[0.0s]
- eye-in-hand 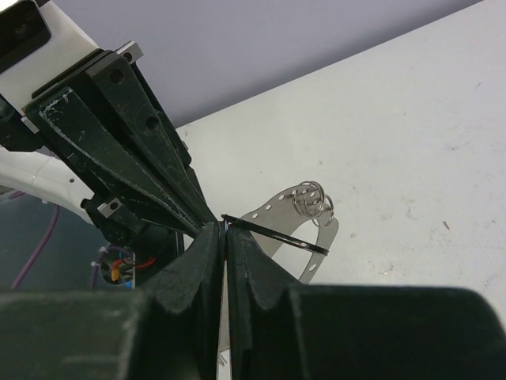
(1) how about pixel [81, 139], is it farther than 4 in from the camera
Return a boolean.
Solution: True
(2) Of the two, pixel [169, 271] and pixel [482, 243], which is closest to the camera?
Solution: Pixel [169, 271].
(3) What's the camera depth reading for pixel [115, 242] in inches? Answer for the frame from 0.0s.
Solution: 18.0 in.
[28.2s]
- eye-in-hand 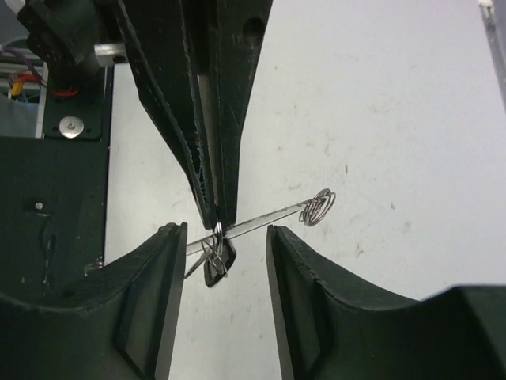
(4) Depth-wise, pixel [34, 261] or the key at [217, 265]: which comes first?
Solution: The key at [217, 265].
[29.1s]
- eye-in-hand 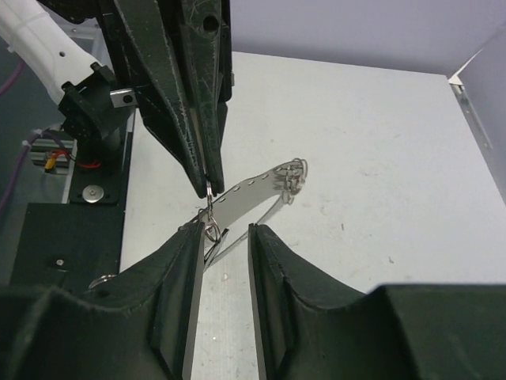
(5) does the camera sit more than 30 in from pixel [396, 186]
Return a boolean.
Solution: False
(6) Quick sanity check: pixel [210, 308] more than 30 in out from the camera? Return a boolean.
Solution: False
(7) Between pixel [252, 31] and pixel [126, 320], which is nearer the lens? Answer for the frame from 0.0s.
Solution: Pixel [126, 320].
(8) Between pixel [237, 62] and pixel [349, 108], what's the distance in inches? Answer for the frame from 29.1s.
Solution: 9.8 in.
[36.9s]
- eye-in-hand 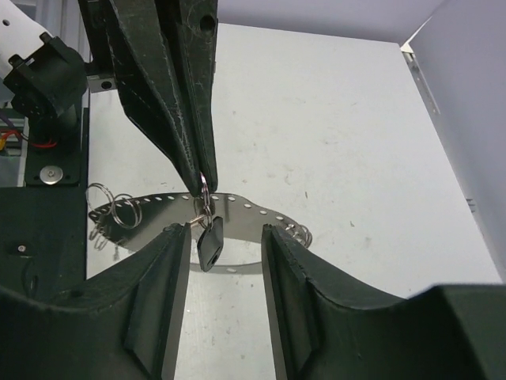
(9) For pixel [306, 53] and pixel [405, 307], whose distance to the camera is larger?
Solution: Pixel [306, 53].
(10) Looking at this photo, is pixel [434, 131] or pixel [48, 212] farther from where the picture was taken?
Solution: Pixel [434, 131].
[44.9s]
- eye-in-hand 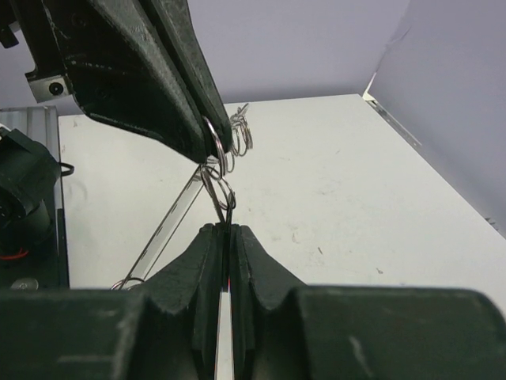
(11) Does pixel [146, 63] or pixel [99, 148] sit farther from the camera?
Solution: Pixel [99, 148].
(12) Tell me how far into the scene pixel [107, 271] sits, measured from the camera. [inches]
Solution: 16.9 in.
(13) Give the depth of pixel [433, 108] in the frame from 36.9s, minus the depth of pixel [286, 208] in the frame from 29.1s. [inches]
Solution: 9.8 in.
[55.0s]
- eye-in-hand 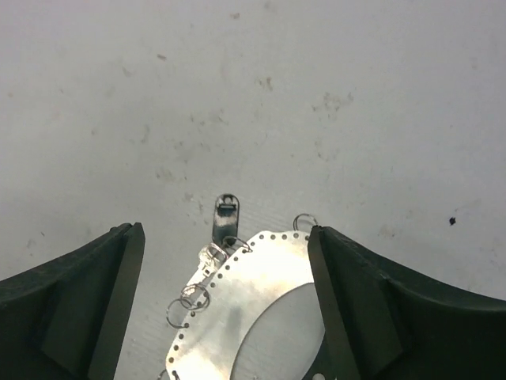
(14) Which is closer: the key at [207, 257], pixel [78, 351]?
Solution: Pixel [78, 351].
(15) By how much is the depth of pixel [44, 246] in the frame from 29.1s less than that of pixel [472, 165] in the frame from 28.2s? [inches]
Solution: 6.8 in.
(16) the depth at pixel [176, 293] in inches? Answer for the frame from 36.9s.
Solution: 4.5 in.
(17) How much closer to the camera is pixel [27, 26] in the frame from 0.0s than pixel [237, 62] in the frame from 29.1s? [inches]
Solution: 21.4 in.
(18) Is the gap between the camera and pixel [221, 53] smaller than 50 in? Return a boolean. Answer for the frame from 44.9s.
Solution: True
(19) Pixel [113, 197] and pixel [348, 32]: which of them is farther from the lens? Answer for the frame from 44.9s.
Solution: Pixel [348, 32].
